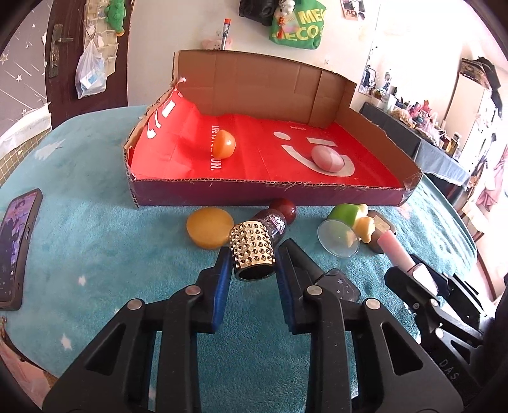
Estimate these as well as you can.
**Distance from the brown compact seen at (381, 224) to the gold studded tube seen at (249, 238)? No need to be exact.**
That's roughly 16 centimeters.

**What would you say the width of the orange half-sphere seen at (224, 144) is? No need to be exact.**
Roughly 3 centimeters.

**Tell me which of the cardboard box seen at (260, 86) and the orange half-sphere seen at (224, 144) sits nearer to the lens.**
The orange half-sphere.

